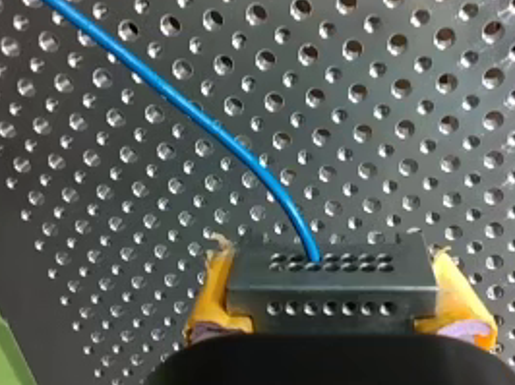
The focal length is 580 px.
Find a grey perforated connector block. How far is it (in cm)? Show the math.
Pixel: (357, 293)
Endpoints: (228, 288), (436, 282)
Size in pixels = √((436 − 228)² + (288 − 282)²) = 208 px
True size ≈ 4.3 cm
Distance = focal length × true size ÷ size in pixels = 580 × 4.3 ÷ 208 = 12.0 cm
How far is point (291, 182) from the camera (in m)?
0.298
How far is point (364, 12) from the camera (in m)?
0.251
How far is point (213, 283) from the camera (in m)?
0.130
